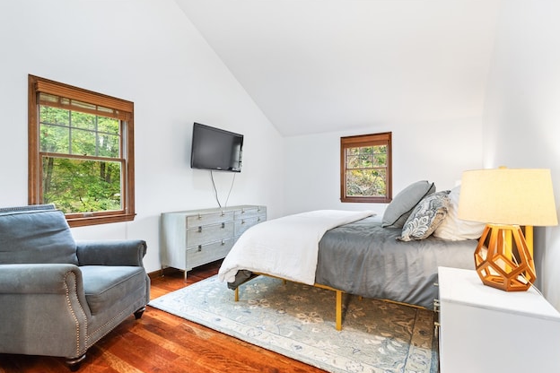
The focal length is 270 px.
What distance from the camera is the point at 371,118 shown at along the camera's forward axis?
444 centimetres

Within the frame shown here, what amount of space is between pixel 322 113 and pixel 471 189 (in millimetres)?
3534

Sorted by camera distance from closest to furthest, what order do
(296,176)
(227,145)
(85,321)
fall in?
(85,321)
(227,145)
(296,176)

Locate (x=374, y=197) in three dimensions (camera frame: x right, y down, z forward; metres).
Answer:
(1.61, 0.19, 4.63)

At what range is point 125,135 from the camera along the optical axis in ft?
9.61

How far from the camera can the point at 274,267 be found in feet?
7.05

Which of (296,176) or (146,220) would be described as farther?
(296,176)

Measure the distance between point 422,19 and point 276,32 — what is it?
165 cm

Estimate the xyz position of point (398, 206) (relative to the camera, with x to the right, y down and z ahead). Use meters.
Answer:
(0.96, 0.16, 2.22)

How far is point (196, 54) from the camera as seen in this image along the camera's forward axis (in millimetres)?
3687

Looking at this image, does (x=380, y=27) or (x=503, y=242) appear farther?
(x=380, y=27)

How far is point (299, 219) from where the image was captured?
268cm

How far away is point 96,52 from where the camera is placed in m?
2.63

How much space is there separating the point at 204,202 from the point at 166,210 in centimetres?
61

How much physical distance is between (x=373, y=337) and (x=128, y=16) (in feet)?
12.4

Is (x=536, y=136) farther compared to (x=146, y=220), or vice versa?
(x=146, y=220)

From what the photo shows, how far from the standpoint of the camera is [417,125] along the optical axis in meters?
4.26

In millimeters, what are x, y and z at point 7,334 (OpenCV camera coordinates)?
(-1524, 831, 1522)

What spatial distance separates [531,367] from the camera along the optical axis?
3.47 ft

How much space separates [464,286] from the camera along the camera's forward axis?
1.30 m

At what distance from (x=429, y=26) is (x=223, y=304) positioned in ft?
11.5

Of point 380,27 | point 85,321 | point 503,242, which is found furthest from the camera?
point 380,27

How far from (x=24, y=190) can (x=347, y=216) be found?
282cm
